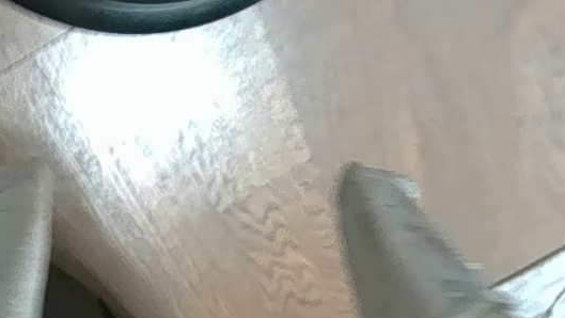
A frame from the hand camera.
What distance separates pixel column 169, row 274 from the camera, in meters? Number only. 0.834
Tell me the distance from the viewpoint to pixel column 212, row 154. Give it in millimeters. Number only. 754
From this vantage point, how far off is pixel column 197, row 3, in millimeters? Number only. 278
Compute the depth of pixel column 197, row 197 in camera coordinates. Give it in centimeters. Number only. 78.2
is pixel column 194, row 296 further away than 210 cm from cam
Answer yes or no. no
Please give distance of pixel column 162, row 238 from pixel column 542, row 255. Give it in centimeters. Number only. 65.4
